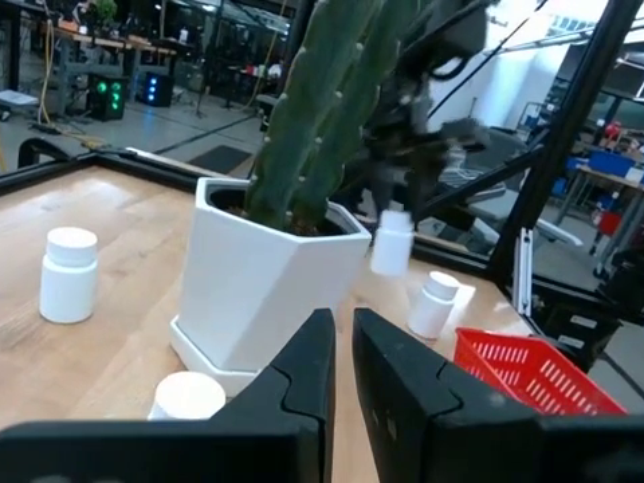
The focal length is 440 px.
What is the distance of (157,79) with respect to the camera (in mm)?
4432

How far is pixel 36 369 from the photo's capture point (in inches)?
11.51

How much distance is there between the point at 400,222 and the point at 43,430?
1.492 ft

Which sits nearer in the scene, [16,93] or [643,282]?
[643,282]

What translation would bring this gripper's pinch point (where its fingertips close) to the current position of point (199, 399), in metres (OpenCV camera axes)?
(-0.068, 0.061, 0.110)

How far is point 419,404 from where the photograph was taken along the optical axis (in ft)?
0.204

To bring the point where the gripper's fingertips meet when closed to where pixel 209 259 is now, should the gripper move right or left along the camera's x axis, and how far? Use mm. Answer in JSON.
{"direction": "left", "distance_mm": 82}

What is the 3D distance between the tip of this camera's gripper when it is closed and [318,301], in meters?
0.204

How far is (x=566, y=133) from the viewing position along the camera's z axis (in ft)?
2.280

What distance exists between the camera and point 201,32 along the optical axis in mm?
4419

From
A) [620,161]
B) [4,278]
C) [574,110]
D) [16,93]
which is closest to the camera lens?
[4,278]

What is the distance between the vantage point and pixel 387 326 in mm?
94

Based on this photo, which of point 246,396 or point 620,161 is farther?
point 620,161

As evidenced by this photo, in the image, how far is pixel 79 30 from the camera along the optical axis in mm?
3481

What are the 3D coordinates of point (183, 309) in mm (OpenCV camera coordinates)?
(-109, 53, 336)

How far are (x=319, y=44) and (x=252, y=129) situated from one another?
460.2cm

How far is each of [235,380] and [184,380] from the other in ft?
0.313

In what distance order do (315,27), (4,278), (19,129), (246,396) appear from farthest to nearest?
(19,129)
(4,278)
(315,27)
(246,396)

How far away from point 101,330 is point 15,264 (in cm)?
12.9

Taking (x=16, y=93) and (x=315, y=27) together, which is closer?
(x=315, y=27)

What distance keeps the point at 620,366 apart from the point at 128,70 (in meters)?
4.679

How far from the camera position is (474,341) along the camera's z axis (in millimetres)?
426

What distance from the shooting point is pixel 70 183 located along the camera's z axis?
62.0cm

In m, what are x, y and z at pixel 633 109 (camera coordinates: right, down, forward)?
(2.988, -1.267, 4.296)

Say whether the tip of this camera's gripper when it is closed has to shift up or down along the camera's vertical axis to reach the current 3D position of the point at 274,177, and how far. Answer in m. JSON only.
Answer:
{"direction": "up", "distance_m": 0.065}

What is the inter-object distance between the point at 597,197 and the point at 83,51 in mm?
5008

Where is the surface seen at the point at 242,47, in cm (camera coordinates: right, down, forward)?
(-83.4, -201.6, 448.7)
